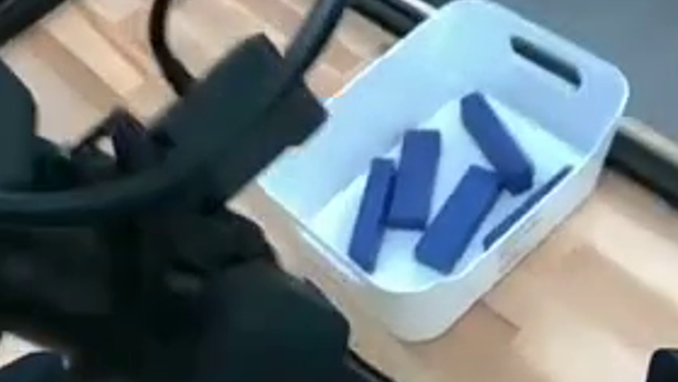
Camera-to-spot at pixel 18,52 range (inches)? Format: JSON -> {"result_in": 27.8}
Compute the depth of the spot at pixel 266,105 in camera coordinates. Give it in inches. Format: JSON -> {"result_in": 9.2}
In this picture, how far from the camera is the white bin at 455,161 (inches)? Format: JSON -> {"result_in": 21.3}
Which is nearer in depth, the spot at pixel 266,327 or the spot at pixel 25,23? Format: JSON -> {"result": "spot at pixel 266,327"}
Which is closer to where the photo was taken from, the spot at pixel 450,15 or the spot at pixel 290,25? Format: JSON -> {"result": "spot at pixel 450,15"}
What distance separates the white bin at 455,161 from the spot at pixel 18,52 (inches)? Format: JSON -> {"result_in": 16.3}
